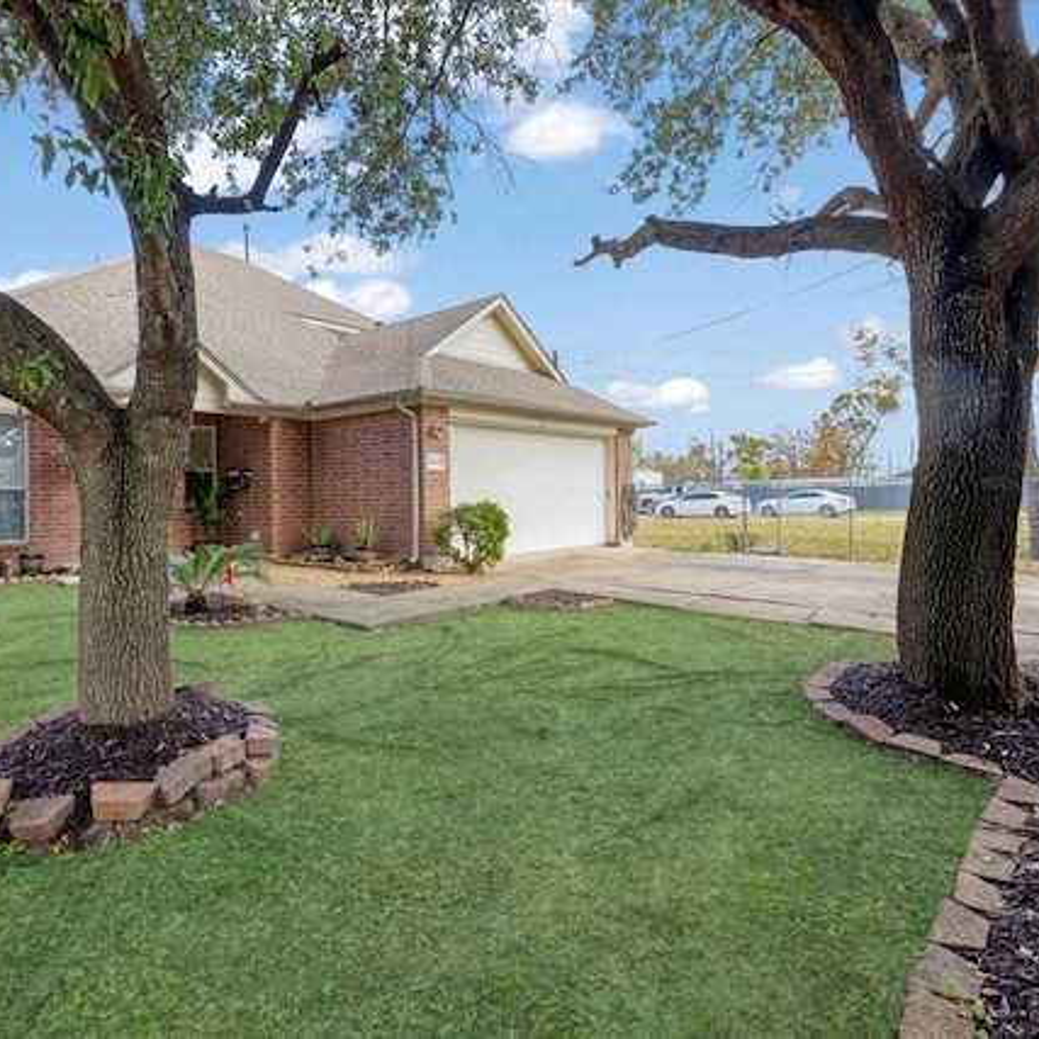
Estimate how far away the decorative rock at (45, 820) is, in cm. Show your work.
Edge pixels: (7, 817), (72, 817)
Real size ≈ 25.1 cm
Apparent size = 72 - 7 = 65 px
Focal length ≈ 730 px
Distance from the camera = focal length × real size / apparent size = 730 × 25.1 / 65 = 281.9 cm
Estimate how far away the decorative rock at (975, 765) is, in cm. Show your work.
Edge pixels: (942, 756), (1003, 773)
Real size ≈ 30.2 cm
Apparent size = √((1003 - 942)² + (773 - 756)²) = 63 px
Distance from the camera = focal length × real size / apparent size = 730 × 30.2 / 63 = 349.9 cm
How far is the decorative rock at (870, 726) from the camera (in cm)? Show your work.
Edge pixels: (847, 716), (890, 737)
Real size ≈ 25.9 cm
Apparent size = √((890 - 847)² + (737 - 716)²) = 48 px
Distance from the camera = focal length × real size / apparent size = 730 × 25.9 / 48 = 393.9 cm
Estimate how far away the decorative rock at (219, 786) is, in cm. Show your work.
Edge pixels: (195, 800), (248, 778)
Real size ≈ 25.2 cm
Apparent size = √((248 - 195)² + (800 - 778)²) = 57 px
Distance from the camera = focal length × real size / apparent size = 730 × 25.2 / 57 = 322.7 cm
